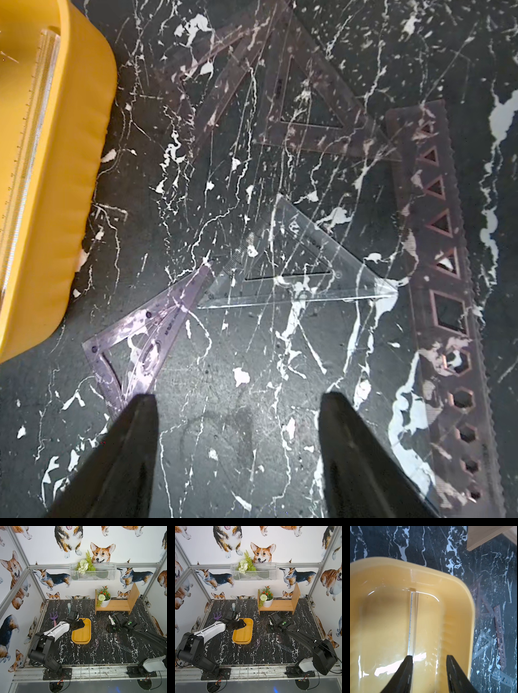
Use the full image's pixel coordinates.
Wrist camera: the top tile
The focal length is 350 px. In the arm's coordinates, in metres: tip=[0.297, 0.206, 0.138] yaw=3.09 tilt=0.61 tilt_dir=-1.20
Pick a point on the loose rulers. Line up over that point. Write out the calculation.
Loose rulers: at (302, 245)
Going straight down, the gripper lands at: (299, 317)
Offset right in the picture ≈ 0.002 m
Offset up in the picture ≈ 0.041 m
Picture right, in the arm's axes = (cos(yaw), sin(yaw)) = (cos(3.09), sin(3.09)) = (-0.999, 0.052)
Picture up, in the arm's axes = (-sin(yaw), cos(yaw)) = (-0.052, -0.999)
Move = offset right × picture right + offset up × picture up = 0.002 × (-0.999, 0.052) + 0.041 × (-0.052, -0.999) = (-0.004, -0.041) m
New position = tip + move = (0.297, 0.206) + (-0.004, -0.041) = (0.293, 0.165) m
Distance to move = √((-0.004)² + (-0.041)²) = 0.041 m
Lined up before moving (within 0.02 m)? 0.041 ≥ 0.02, so no
